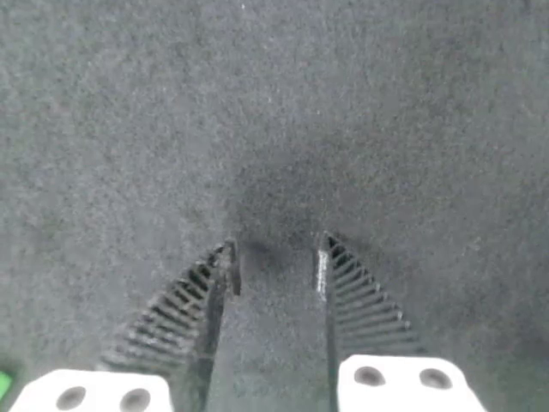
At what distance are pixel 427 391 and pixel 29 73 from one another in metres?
0.135

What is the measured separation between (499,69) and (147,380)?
0.426 feet

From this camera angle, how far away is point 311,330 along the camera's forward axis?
0.449 feet

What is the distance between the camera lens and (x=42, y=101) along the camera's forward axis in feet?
0.389

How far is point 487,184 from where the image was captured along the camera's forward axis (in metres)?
0.129

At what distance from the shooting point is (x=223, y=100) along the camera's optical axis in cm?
12.1

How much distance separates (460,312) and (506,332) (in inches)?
0.78

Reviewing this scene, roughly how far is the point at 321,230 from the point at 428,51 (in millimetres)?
65

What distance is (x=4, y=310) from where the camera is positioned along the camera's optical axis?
0.426ft

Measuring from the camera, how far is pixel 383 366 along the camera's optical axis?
0.076m

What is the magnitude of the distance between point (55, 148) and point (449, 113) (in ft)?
0.409

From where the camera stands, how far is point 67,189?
124mm

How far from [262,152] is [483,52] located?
0.248ft

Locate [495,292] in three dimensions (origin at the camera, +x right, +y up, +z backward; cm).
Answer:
(7.4, -3.0, -13.6)

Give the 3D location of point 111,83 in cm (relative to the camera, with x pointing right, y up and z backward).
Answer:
(-5.3, 3.7, -11.8)

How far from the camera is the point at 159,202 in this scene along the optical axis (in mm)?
125

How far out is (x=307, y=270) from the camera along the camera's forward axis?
132 millimetres

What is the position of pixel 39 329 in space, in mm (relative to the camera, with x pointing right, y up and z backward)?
(-83, -42, -131)
